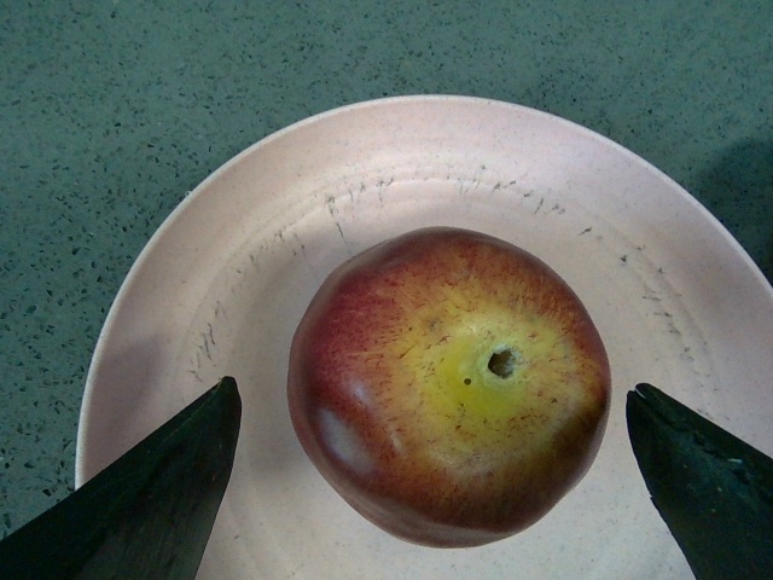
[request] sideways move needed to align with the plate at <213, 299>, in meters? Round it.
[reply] 0.07 to the left
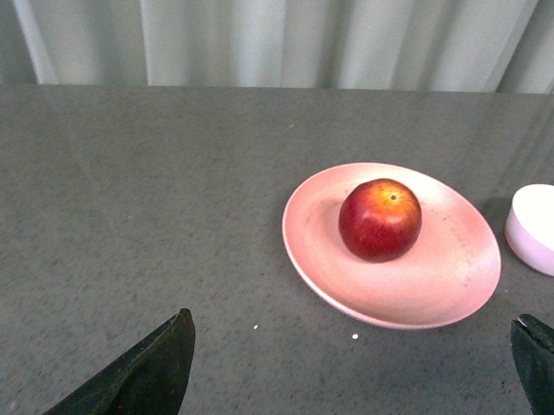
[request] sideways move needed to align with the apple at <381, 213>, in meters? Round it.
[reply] 0.05 to the right
